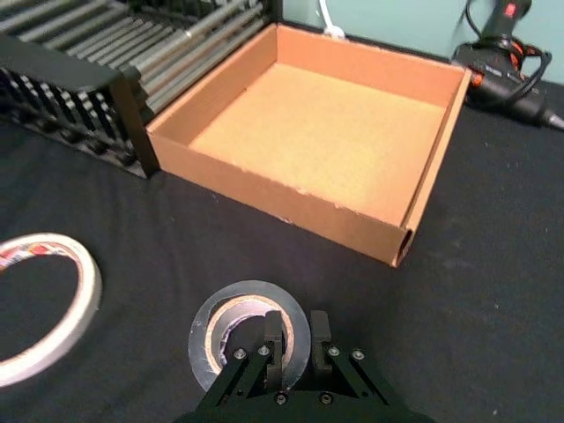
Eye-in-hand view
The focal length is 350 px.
**point x=37, y=92 or point x=251, y=92 nearer to camera
Tell me briefly.**
It looks like point x=37, y=92 is nearer.

**What is the depth value of point x=311, y=170? Use centimeters. Tell me briefly.**
About 28.0 centimeters from the camera.

**Straight-line distance, point x=311, y=170 to point x=374, y=45? Use centimeters. Tell me briefly.**
Straight line: 23.5 centimeters.

**does point x=405, y=349 exceed 30 centimeters in distance from the camera
Write 1 for yes and 0 for no.**
0

